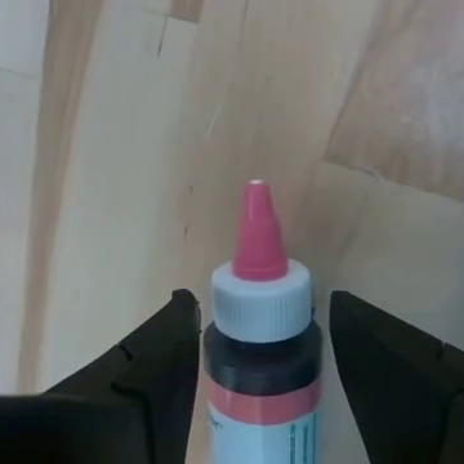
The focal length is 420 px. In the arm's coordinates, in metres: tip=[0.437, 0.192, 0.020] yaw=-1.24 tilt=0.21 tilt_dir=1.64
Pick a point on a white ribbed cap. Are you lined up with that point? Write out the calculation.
White ribbed cap: pixel (263, 313)
Spot straight below the gripper: (266, 304)
Error right in the image ≈ 0.000 m
Error up in the image ≈ 0.002 m
Image right, in the arm's axes = (cos(yaw), sin(yaw)) = (cos(-1.24), sin(-1.24)) = (0.325, -0.946)
Image up, in the arm's axes = (-sin(yaw), cos(yaw)) = (0.946, 0.325)
Move = error right × image right + error up × image up = 0.000 × (0.325, -0.946) + 0.002 × (0.946, 0.325) = (0.002, 0.001) m
New position = tip + move = (0.437, 0.192) + (0.002, 0.001) = (0.439, 0.193) m
Distance to move = √(0.002² + 0.001²) = 0.002 m
Lined up (within 0.02 m)? 0.002 < 0.02, so yes
